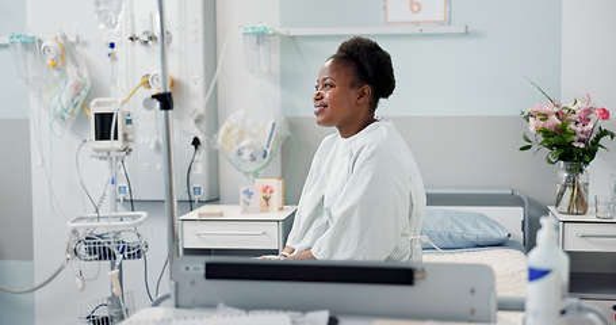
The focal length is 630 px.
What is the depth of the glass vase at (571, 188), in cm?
299.0
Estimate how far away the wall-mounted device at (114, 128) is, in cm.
321.7
